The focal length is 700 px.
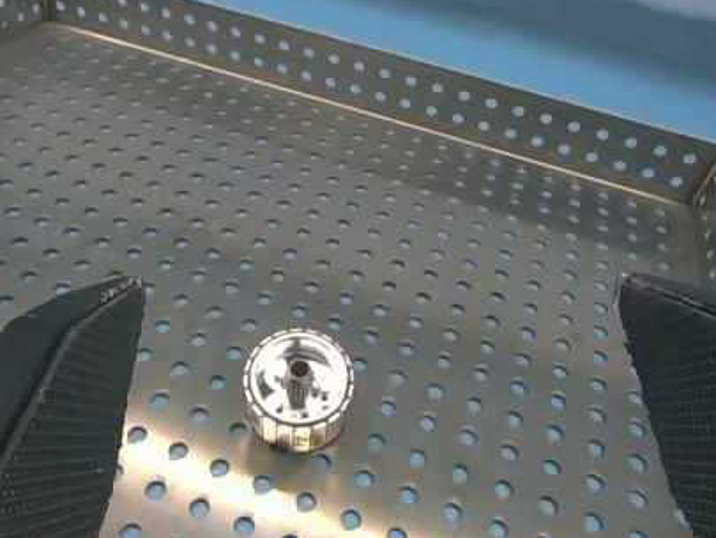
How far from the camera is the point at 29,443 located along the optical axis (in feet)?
0.214

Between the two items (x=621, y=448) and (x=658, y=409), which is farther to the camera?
(x=621, y=448)

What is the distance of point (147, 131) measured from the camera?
1.158 feet

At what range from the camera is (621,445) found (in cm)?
26.9

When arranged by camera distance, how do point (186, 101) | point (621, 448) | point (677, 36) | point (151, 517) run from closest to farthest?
point (151, 517), point (621, 448), point (186, 101), point (677, 36)

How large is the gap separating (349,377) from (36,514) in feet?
0.561

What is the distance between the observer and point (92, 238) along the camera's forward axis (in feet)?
0.960

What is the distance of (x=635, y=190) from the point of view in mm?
394

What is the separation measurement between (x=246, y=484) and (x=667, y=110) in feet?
1.257

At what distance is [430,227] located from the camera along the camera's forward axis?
0.340 metres

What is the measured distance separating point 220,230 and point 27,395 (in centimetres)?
24.7

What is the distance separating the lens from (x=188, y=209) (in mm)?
317

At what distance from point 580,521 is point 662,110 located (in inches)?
12.61

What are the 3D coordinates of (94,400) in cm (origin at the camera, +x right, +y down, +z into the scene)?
(-3.1, 1.6, 8.2)

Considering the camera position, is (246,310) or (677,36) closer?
(246,310)

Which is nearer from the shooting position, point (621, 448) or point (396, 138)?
point (621, 448)

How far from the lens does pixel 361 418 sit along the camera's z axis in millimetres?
257

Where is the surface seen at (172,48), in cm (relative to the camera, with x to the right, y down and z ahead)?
(-11.1, -13.3, 40.6)

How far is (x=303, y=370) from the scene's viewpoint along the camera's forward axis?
0.231 metres

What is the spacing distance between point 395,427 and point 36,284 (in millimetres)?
149

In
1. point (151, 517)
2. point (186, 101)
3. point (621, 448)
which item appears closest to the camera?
point (151, 517)

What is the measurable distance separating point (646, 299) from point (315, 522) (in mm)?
157

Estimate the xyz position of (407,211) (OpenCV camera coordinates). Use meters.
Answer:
(0.024, -0.029, 0.346)
